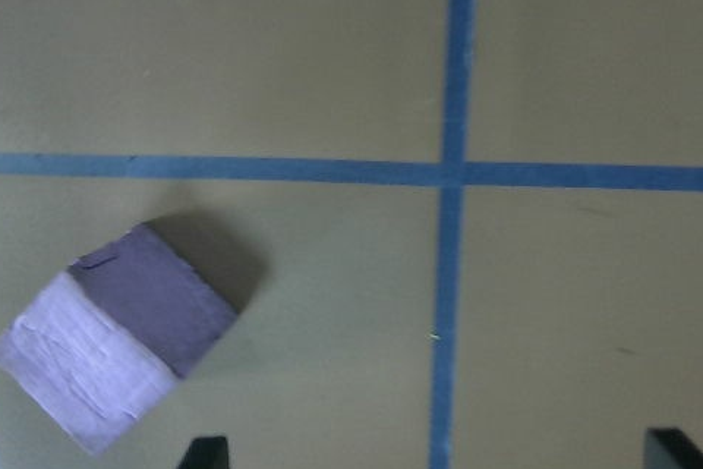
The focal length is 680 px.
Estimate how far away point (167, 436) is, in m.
0.335
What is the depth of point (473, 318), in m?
0.294
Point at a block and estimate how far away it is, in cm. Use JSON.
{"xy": [122, 326], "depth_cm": 24.8}
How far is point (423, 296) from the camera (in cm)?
29.4
